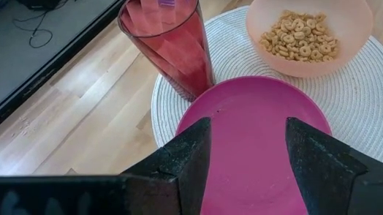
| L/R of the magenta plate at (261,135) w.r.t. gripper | right |
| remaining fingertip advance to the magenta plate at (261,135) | 17.7 centimeters |
